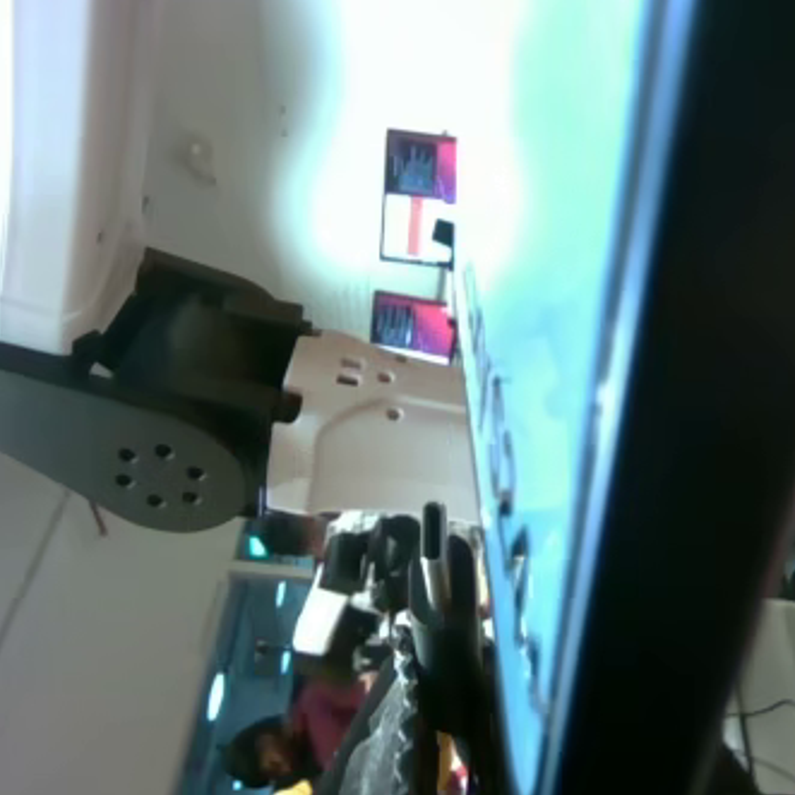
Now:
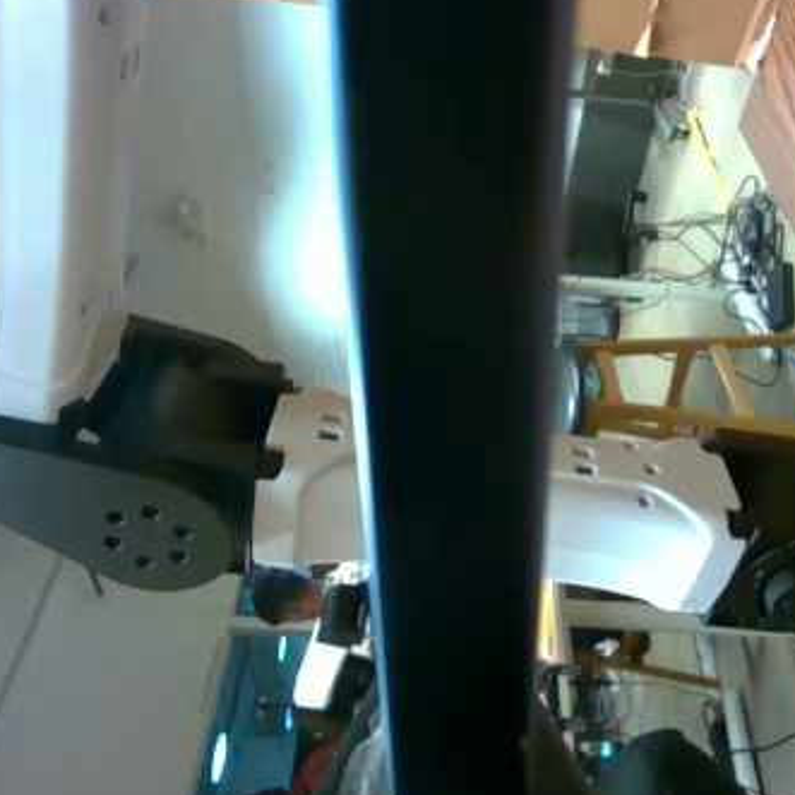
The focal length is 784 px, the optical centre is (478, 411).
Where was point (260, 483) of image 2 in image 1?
[277, 426]
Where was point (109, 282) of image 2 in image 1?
[127, 210]
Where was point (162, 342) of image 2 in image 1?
[179, 278]
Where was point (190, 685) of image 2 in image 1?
[190, 626]
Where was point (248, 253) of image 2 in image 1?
[260, 198]
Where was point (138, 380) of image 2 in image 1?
[153, 316]
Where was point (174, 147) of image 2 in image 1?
[187, 86]
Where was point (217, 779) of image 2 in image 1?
[213, 717]
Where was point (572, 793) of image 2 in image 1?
on the gripper
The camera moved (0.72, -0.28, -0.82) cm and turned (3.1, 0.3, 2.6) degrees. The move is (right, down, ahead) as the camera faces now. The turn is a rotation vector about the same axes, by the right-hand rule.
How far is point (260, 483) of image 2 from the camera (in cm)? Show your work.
In image 1: (277, 426)
Lens distortion: small
With the camera's turn undone = (277, 426) rotated by (-3.1, -0.3, -2.6) degrees = (274, 478)
Shift in x = 274 - 260 = 14 px
Pixels from centre = 274 - 478 = -204 px
Depth = (focal length * move right - pixels from centre * move ahead) / shift = (784 * 0.72 - (-204) * (-0.82)) / 14 = (564.48 - 167.28) / 14 = 397.2 / 14 = 28.4 cm
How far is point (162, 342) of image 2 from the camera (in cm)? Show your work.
In image 1: (179, 278)
Lens distortion: small
With the camera's turn undone = (179, 278) rotated by (-3.1, -0.3, -2.6) degrees = (172, 335)
Shift in x = 172 - 162 = 10 px
Pixels from centre = 172 - 478 = -306 px
Depth = (focal length * move right - pixels from centre * move ahead) / shift = (784 * 0.72 - (-306) * (-0.82)) / 10 = (564.48 - 250.92) / 10 = 313.56 / 10 = 31.4 cm
